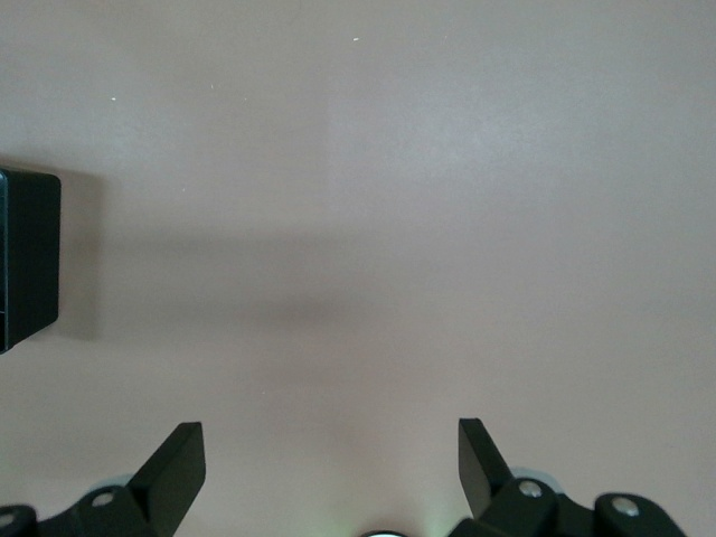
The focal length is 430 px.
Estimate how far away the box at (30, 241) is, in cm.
57.9
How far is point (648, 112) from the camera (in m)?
0.540
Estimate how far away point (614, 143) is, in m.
0.551
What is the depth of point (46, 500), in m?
0.716
